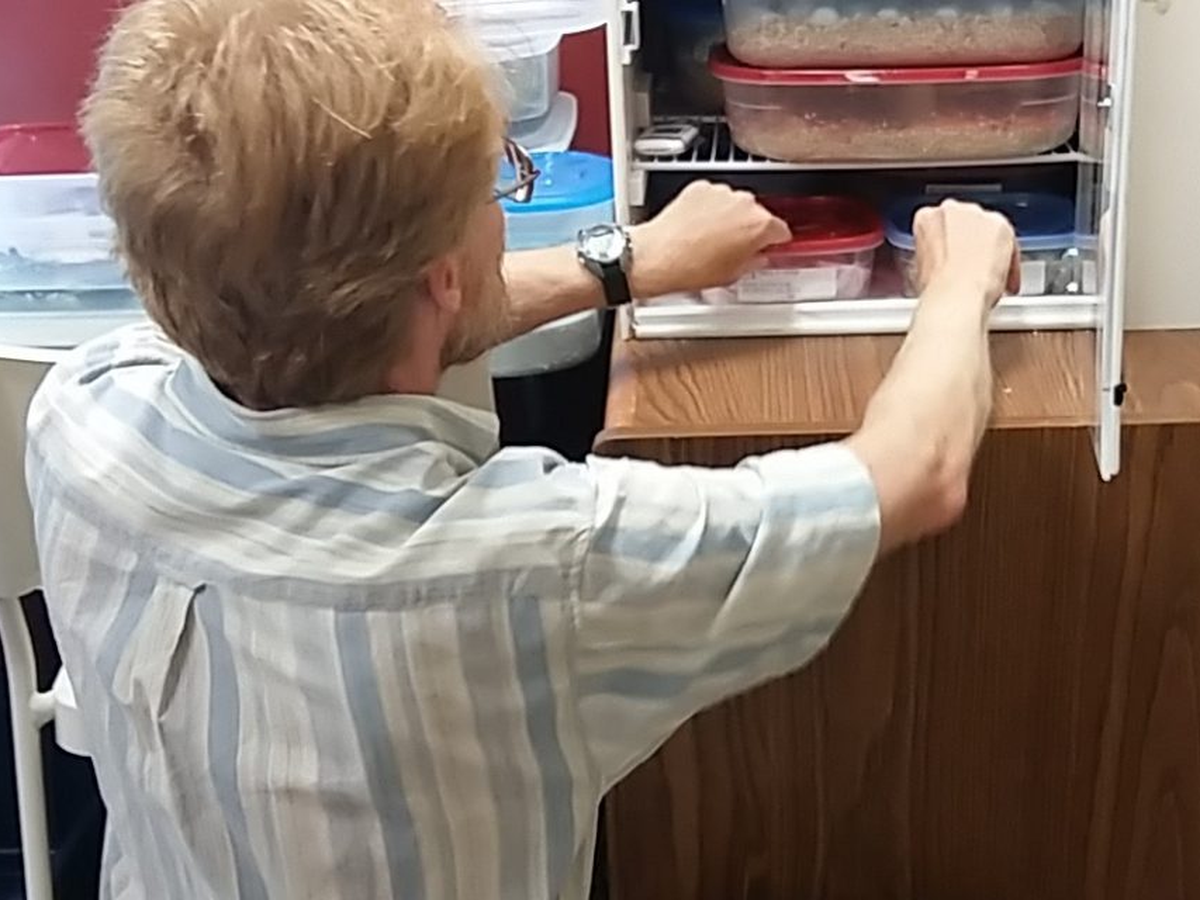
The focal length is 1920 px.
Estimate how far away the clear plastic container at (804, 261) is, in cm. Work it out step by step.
Endpoints: (701, 293), (867, 293)
True size ≈ 12.9 cm
Apparent size = 867 − 701 = 166 px
Depth = focal length × true size / apparent size = 1920 × 12.9 / 166 = 149.2 cm
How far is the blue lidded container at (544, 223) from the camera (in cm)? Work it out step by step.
Endpoints: (562, 151), (545, 373)
True size ≈ 18.4 cm
Apparent size = √((562 − 545)² + (373 − 151)²) = 223 px
Depth = focal length × true size / apparent size = 1920 × 18.4 / 223 = 158.4 cm
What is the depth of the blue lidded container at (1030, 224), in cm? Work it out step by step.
Endpoints: (885, 241), (1080, 237)
True size ≈ 15.4 cm
Apparent size = √((1080 − 885)² + (241 − 237)²) = 195 px
Depth = focal length × true size / apparent size = 1920 × 15.4 / 195 = 151.6 cm
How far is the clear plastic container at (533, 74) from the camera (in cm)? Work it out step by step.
Endpoints: (530, 33), (533, 123)
True size ≈ 8.2 cm
Apparent size = √((533 − 530)² + (123 − 33)²) = 90 px
Depth = focal length × true size / apparent size = 1920 × 8.2 / 90 = 174.9 cm
